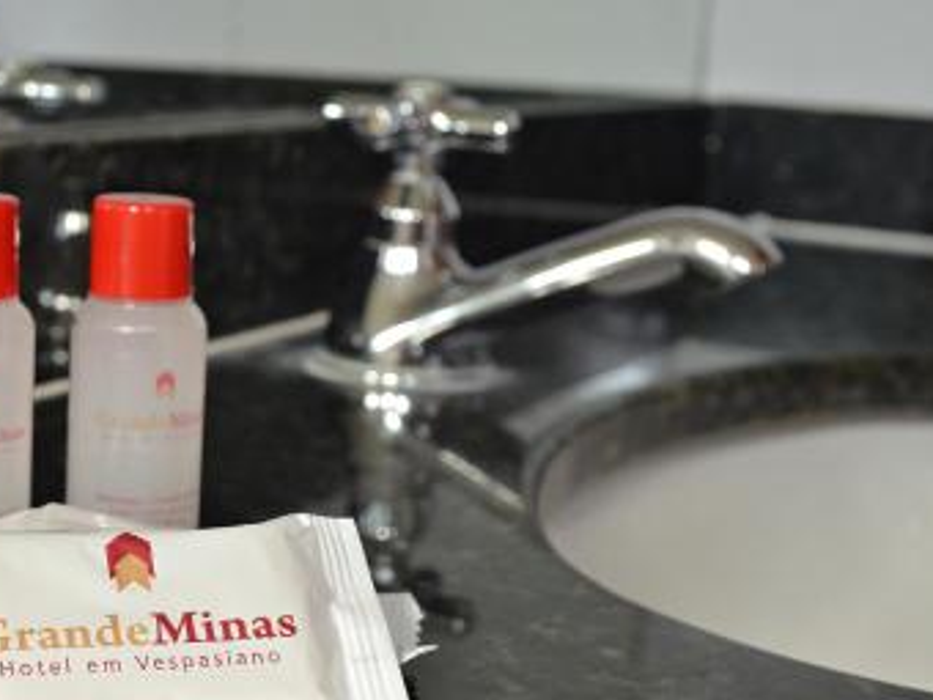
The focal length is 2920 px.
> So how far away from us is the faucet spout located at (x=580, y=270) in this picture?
Around 771 mm.
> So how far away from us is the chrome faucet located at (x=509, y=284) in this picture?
Around 791 mm.
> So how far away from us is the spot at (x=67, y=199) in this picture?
Around 747 mm.
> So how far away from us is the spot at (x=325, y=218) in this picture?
Around 884 mm.
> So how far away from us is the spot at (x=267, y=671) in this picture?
Around 517 mm.
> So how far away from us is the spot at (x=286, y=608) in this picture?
Around 524 mm.
